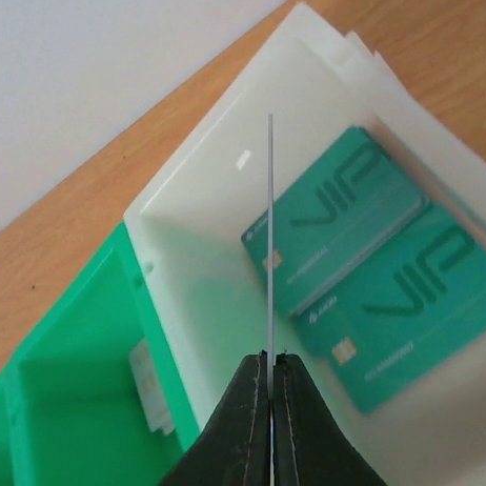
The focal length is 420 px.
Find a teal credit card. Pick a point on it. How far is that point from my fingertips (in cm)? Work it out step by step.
Where the fingertips would meet: at (271, 377), depth ≈ 9.5 cm
Teal credit card: at (429, 291), depth ≈ 17.2 cm
Forward = object depth - fingertip depth = 17.2 - 9.5 = 7.7 cm
Right of the fingertips ≈ 6.7 cm
Down from the fingertips ≈ -0.8 cm
Straight-line distance = √(forward² + right² + down²) = √(7.7² + 6.7² + (-0.8)²) = 10.2 cm
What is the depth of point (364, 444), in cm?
18.0
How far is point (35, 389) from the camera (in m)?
0.223
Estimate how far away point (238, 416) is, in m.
0.065
